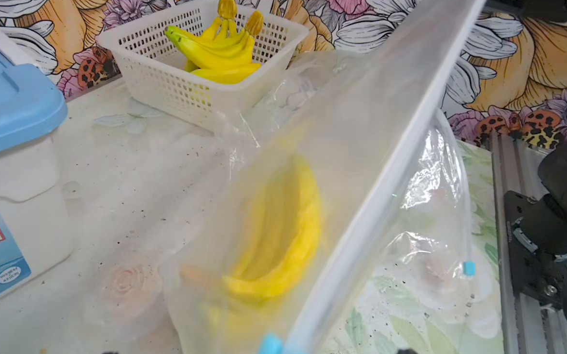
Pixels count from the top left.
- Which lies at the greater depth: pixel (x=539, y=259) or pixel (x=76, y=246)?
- Pixel (x=539, y=259).
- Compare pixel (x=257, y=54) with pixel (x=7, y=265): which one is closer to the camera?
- Pixel (x=7, y=265).
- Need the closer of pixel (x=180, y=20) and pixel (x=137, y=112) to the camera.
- Pixel (x=137, y=112).
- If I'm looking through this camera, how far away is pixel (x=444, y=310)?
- ~0.379 metres.
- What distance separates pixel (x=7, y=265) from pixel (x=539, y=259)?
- ~0.611 metres.
